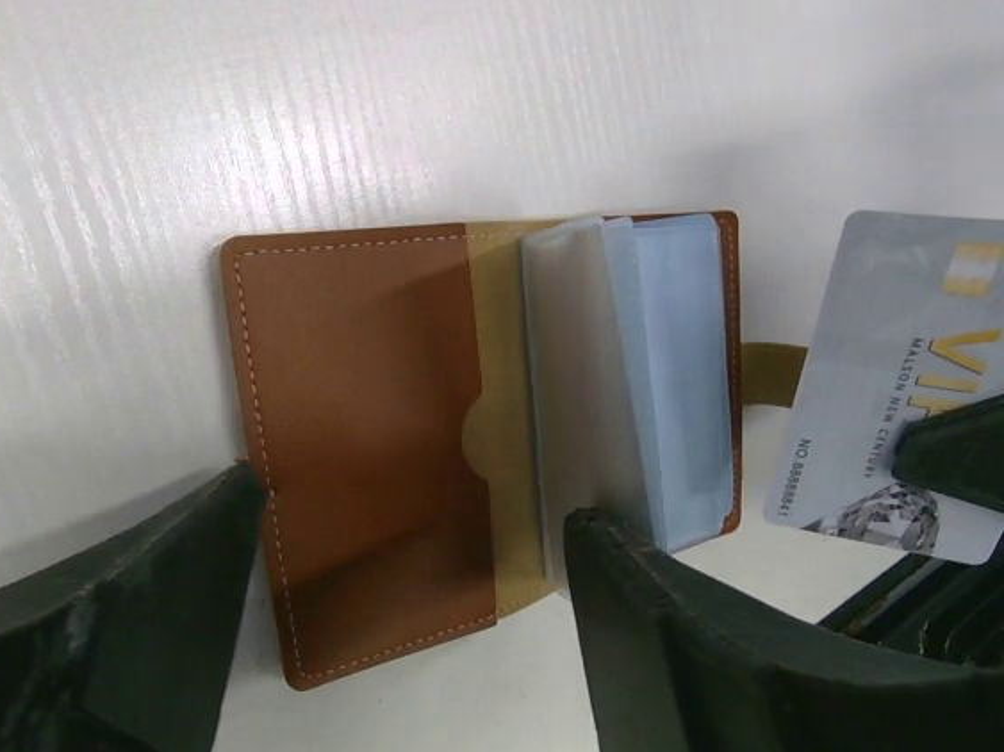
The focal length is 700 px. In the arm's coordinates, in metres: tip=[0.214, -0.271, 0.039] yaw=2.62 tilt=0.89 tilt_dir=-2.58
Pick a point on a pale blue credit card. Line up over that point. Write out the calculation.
Pale blue credit card: pixel (906, 348)
Going straight down, the gripper lands at: (365, 504)
Gap right in the picture ~ 0.108 m
Gap up in the picture ~ 0.037 m
Picture right, in the arm's axes = (cos(yaw), sin(yaw)) = (cos(2.62), sin(2.62)) = (-0.867, 0.498)
Picture up, in the arm's axes = (-sin(yaw), cos(yaw)) = (-0.498, -0.867)
Move = gap right * picture right + gap up * picture up = 0.108 * (-0.867, 0.498) + 0.037 * (-0.498, -0.867) = (-0.112, 0.022) m
New position = tip + move = (0.214, -0.271) + (-0.112, 0.022) = (0.102, -0.249) m
Length of the move = sqrt((-0.112)**2 + 0.022**2) = 0.114 m
Already lined up (within 0.02 m)? 0.114 >= 0.02, so no
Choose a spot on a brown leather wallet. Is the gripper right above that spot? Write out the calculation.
Brown leather wallet: pixel (380, 337)
Going straight down, the gripper lands at: (365, 504)
Gap right in the picture ~ 0.005 m
Gap up in the picture ~ 0.040 m
Picture right, in the arm's axes = (cos(yaw), sin(yaw)) = (cos(2.62), sin(2.62)) = (-0.867, 0.498)
Picture up, in the arm's axes = (-sin(yaw), cos(yaw)) = (-0.498, -0.867)
Move = gap right * picture right + gap up * picture up = 0.005 * (-0.867, 0.498) + 0.040 * (-0.498, -0.867) = (-0.024, -0.032) m
New position = tip + move = (0.214, -0.271) + (-0.024, -0.032) = (0.190, -0.303) m
Length of the move = sqrt((-0.024)**2 + (-0.032)**2) = 0.040 m
Lined up (within 0.02 m)? 0.040 >= 0.02, so no
